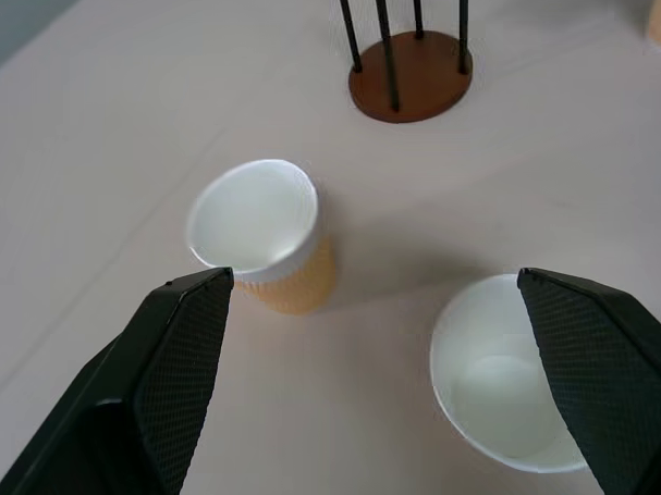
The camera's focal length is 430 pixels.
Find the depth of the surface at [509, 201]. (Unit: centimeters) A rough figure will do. roughly 29 centimeters
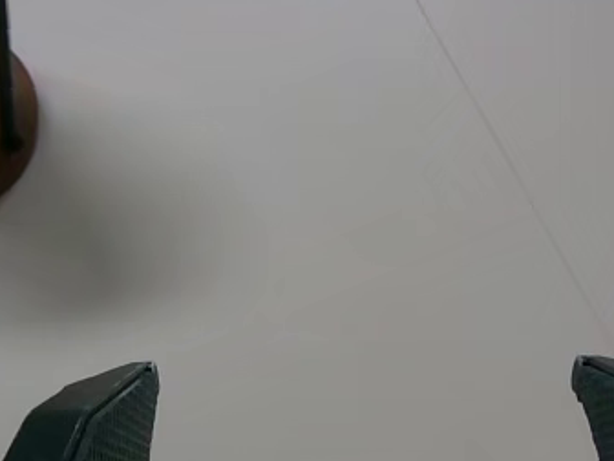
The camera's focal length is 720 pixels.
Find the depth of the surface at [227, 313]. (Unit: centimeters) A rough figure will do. roughly 29 centimeters
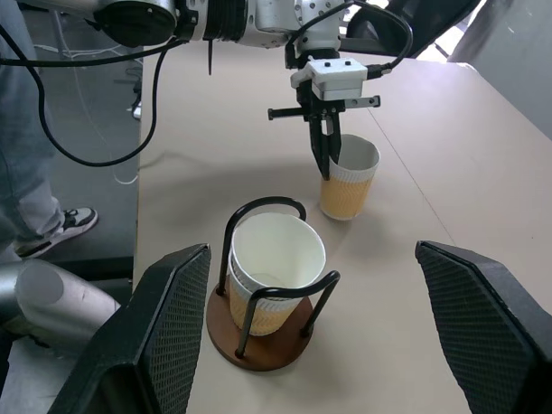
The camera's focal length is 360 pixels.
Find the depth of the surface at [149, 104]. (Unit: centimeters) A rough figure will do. roughly 53 centimeters
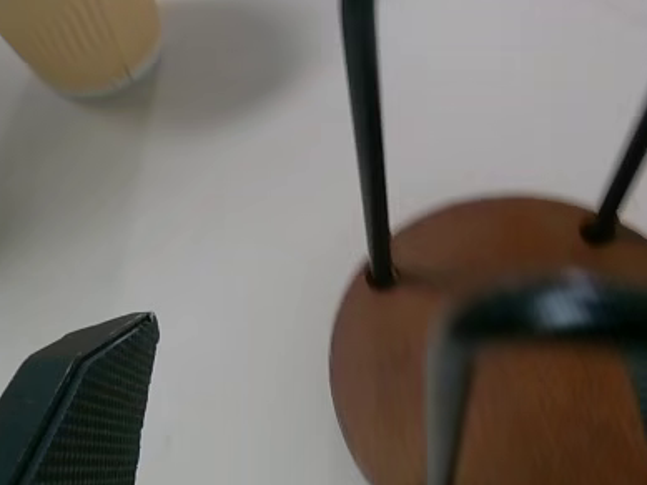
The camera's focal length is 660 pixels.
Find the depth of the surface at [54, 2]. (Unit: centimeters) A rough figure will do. roughly 22 centimeters
